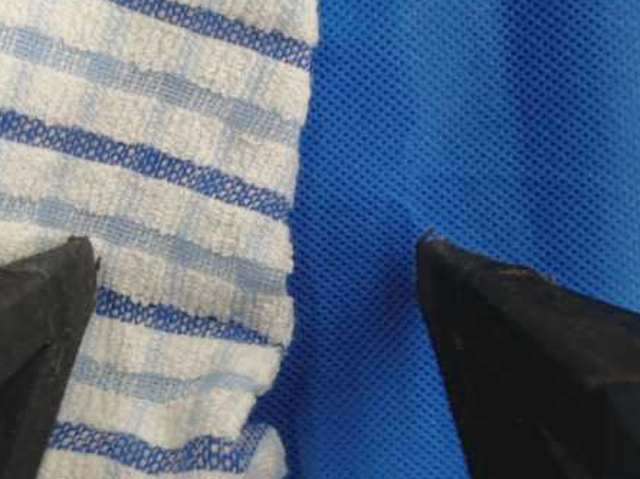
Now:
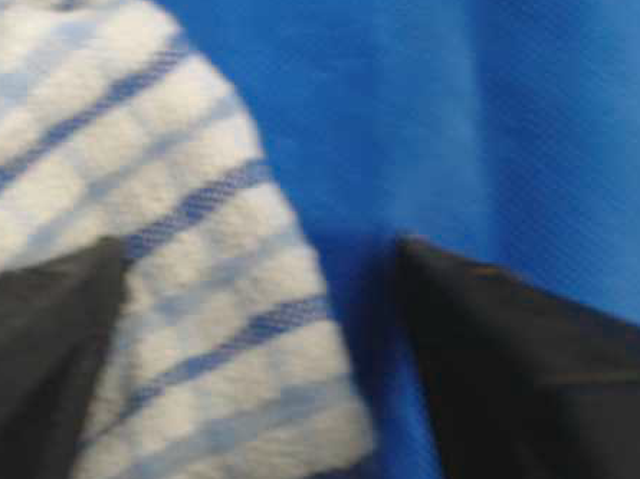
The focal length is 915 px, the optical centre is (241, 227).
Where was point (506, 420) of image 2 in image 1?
on the gripper
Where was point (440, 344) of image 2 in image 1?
on the gripper
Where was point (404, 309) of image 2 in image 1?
on the gripper
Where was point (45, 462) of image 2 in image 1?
on the gripper
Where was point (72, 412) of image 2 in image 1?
on the gripper
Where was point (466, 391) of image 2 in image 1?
on the gripper
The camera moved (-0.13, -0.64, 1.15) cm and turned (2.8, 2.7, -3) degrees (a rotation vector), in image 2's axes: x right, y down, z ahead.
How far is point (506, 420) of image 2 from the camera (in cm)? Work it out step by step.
Match in image 1: it moves with the camera, so can't triangulate
Depth by eye ≈ 10.9 cm
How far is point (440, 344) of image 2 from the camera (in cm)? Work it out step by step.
Match in image 1: it moves with the camera, so can't triangulate
Depth by eye ≈ 13.7 cm
